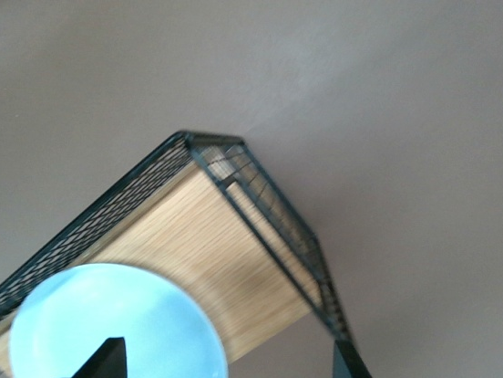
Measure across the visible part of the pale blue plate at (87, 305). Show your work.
Physical size ≈ 18.4 cm
Opposite edges: (10, 351), (223, 351)
Apparent size = 223 - 10 = 213 px
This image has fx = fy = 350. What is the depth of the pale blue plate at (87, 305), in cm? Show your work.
Depth = focal length · physical size / apparent size = 350 · 18.4 / 213 = 30.2 cm
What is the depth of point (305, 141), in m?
0.410
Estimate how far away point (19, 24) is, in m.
0.404
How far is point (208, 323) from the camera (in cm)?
28.6
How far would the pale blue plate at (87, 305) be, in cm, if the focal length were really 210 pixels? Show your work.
Depth = focal length · physical size / apparent size = 210 · 18.4 / 213 = 18.1 cm
